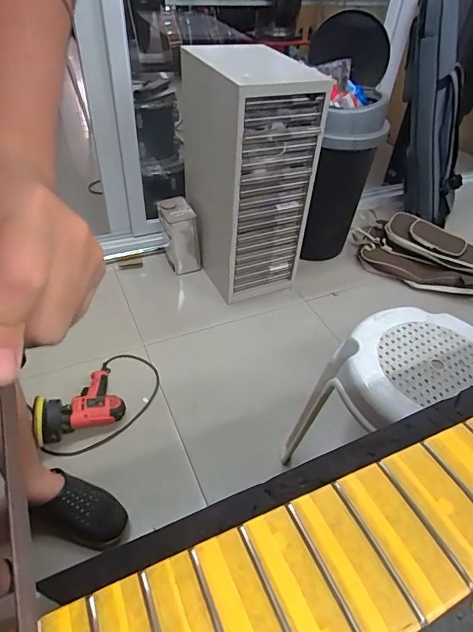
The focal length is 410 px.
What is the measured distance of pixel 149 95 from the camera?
1.69 meters

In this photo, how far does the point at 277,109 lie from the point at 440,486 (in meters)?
1.12

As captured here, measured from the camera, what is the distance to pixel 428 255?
1649 millimetres

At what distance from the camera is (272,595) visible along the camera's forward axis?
0.417 ft

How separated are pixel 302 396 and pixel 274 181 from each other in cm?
66.6

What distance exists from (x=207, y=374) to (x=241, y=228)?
54.1 centimetres

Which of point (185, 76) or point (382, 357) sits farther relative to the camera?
point (185, 76)

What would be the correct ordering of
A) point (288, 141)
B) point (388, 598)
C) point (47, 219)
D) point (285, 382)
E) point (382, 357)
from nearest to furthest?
point (388, 598) → point (47, 219) → point (382, 357) → point (288, 141) → point (285, 382)

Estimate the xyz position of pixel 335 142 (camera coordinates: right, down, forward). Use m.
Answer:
(0.311, -0.540, 1.279)

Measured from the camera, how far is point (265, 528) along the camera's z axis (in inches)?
5.60

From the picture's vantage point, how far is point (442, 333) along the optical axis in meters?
0.78

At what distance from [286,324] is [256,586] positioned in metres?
1.39

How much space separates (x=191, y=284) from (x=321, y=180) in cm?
64.9

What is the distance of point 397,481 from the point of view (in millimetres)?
155

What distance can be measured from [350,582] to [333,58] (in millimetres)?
1611

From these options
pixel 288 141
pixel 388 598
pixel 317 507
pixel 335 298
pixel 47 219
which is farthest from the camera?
pixel 335 298

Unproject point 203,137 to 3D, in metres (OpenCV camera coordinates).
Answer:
(-0.104, -0.563, 1.304)

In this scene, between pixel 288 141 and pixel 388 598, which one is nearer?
pixel 388 598

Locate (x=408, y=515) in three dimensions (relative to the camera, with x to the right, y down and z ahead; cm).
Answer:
(6.3, 7.3, 14.6)

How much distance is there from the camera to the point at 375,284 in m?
1.62

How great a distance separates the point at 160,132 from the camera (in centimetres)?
167.9

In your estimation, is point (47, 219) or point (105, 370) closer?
point (47, 219)

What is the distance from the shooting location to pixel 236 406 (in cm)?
136.3
